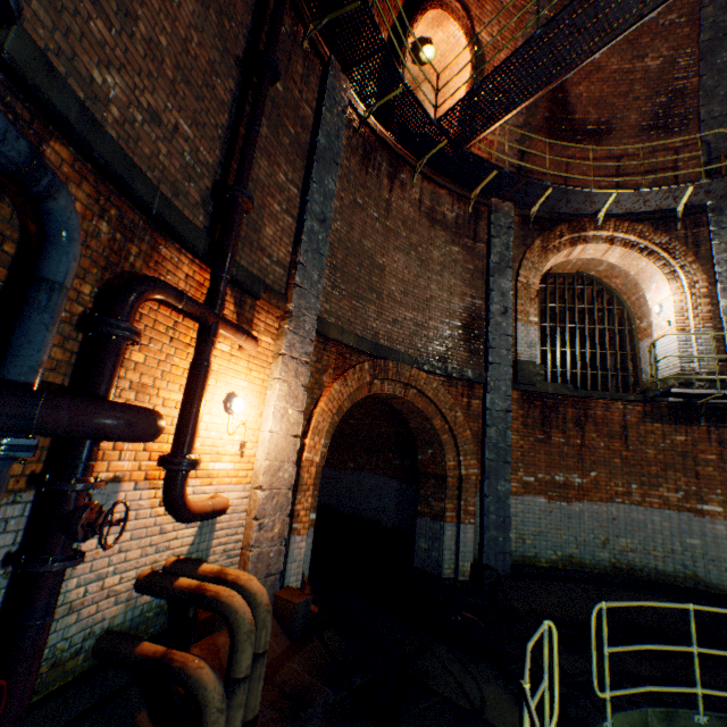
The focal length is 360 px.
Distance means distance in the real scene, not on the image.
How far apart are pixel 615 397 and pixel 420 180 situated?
23.6 ft

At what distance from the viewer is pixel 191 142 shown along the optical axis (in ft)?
13.0

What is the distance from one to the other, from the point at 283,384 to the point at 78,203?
3180mm

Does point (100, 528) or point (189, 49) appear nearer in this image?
point (100, 528)

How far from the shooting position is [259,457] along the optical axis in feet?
16.7

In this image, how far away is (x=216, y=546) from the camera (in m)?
4.50

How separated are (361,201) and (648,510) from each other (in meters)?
9.40

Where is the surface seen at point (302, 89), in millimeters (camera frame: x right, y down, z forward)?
(-1046, -4720, 6254)

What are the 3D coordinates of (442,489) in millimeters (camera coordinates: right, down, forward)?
(1773, 2819, 8164)

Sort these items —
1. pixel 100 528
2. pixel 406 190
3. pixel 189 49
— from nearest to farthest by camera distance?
pixel 100 528, pixel 189 49, pixel 406 190

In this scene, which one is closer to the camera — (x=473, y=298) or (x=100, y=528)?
(x=100, y=528)

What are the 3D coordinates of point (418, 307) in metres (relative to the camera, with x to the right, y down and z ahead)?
(1.28, -1.31, 8.48)

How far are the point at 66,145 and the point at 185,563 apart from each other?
386cm

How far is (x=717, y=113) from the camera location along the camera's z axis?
938cm

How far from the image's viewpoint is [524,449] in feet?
28.7

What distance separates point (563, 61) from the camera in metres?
6.48

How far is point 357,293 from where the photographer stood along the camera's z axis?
24.0ft

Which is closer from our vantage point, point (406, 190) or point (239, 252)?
point (239, 252)

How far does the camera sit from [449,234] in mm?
9375

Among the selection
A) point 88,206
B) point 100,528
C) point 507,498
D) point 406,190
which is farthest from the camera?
point 406,190

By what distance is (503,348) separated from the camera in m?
9.02

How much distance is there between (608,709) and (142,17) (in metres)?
8.76

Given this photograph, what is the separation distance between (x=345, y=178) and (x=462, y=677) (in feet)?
28.3
